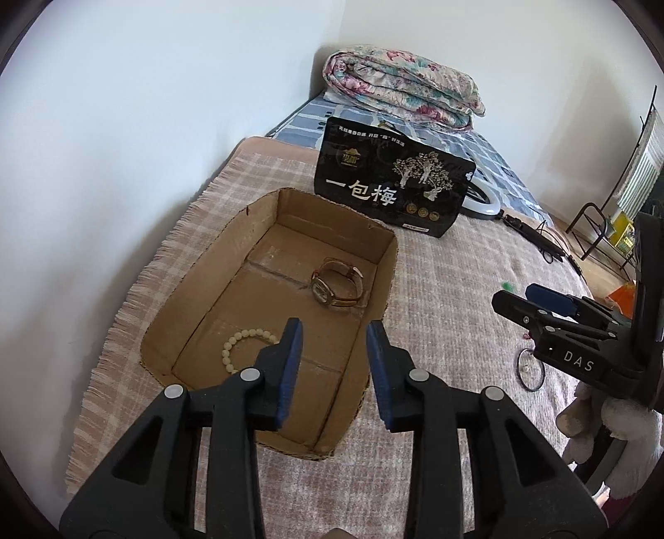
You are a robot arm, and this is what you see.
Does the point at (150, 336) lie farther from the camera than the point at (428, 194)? no
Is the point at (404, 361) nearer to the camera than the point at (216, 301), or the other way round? the point at (404, 361)
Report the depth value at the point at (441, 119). about 96.4 centimeters
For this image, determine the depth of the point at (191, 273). about 21.0 centimeters
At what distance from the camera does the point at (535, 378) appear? about 25.7 centimeters
